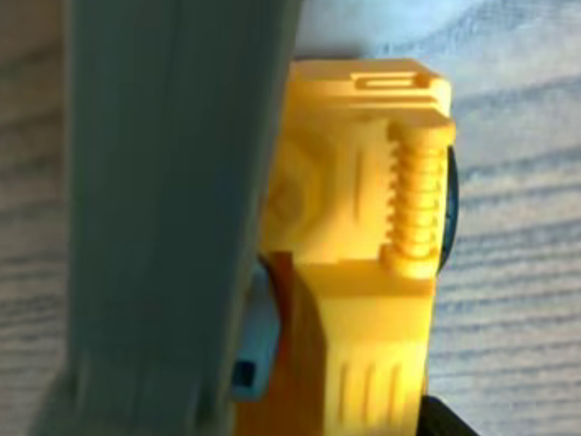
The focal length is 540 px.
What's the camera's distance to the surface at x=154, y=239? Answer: 1.9 inches
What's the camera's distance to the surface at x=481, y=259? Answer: 5.2 inches
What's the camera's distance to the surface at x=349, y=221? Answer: 2.8 inches
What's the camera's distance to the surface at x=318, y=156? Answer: 2.8 inches
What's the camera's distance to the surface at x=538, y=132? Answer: 4.8 inches
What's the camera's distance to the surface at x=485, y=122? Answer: 4.7 inches
